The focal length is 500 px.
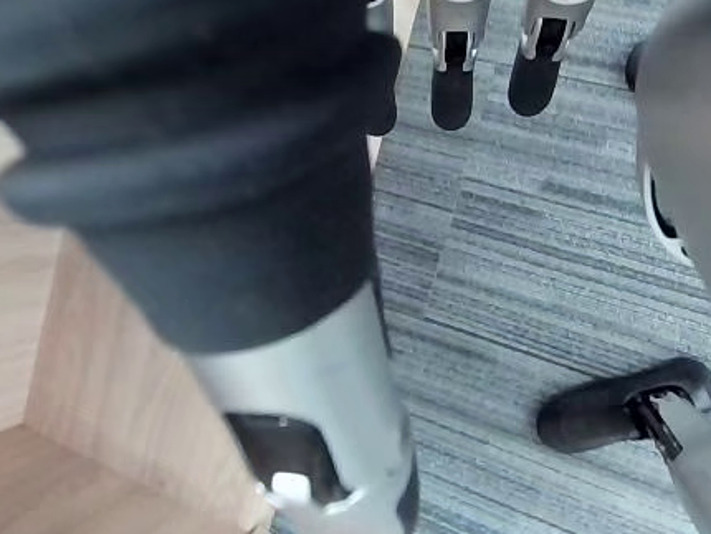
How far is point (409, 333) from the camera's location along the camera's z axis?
0.61m

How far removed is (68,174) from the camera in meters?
0.05

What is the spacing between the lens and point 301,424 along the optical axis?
67mm

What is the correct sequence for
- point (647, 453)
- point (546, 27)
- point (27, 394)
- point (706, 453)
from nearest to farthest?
point (546, 27) → point (706, 453) → point (647, 453) → point (27, 394)

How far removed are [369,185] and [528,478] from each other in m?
0.60

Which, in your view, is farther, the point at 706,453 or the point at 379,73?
the point at 706,453

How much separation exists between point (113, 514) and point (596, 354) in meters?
0.56

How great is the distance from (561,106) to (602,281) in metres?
0.20

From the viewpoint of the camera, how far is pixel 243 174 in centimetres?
4.9

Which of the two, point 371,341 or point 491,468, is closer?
point 371,341

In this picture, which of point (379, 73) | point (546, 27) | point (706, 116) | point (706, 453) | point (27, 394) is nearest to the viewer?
point (379, 73)

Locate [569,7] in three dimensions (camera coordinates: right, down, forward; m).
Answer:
(0.059, -0.071, 0.129)

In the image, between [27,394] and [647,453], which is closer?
[647,453]

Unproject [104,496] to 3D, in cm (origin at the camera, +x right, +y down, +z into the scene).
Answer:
(-28.0, 25.8, 60.3)

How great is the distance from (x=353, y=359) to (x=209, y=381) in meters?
0.02

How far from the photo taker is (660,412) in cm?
45.5

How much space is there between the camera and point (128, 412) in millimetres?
649

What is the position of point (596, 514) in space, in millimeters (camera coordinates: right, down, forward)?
(270, 277, 553)

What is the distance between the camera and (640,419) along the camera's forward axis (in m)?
0.48

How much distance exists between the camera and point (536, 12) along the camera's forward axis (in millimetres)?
138

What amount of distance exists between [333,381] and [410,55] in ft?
1.94

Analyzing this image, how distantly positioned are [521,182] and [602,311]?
16.9 centimetres

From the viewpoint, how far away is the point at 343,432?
0.07 meters
